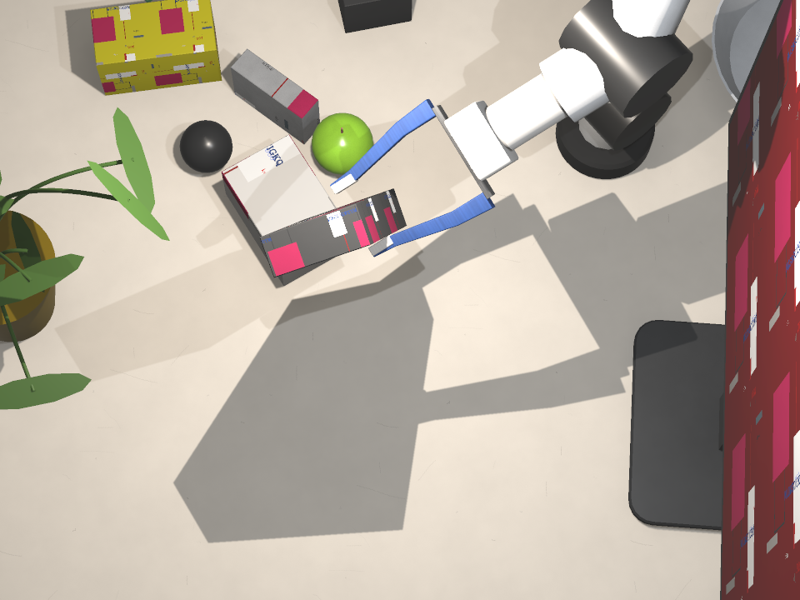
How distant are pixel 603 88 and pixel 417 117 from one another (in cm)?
17.0

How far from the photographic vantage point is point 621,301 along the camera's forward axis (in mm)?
2025

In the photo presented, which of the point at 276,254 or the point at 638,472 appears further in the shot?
the point at 638,472

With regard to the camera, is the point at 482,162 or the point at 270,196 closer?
the point at 482,162

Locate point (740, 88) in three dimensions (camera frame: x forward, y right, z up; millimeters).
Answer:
(2103, 377, 234)

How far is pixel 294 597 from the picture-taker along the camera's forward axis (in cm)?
191.9

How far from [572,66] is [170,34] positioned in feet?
1.829

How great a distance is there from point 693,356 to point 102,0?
0.766 meters

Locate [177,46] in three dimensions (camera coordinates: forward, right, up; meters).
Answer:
(2.030, -0.238, 0.271)

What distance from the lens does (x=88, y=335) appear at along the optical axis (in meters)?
2.006

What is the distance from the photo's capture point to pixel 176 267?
2.031 metres

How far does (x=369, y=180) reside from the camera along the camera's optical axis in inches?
81.36

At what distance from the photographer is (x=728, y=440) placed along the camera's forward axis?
72.61 inches

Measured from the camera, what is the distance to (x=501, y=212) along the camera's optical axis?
205.6 centimetres

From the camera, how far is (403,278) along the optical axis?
6.661 ft

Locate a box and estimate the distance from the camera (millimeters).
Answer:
(276, 193), 1992 millimeters

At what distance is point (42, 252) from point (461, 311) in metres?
0.442
